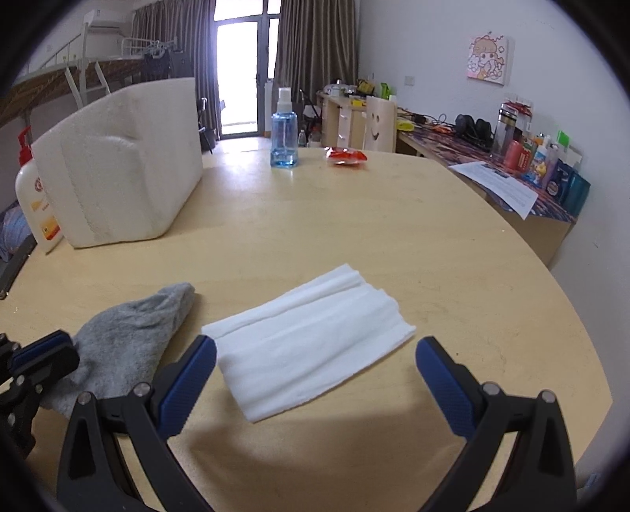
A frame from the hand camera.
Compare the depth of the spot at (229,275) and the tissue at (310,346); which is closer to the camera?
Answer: the tissue at (310,346)
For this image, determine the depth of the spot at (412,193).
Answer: 32 centimetres
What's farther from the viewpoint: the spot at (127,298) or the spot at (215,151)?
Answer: the spot at (215,151)
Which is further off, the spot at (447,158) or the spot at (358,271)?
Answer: the spot at (447,158)
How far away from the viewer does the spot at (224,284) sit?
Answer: 18 centimetres
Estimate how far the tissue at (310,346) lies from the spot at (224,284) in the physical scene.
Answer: 9 centimetres
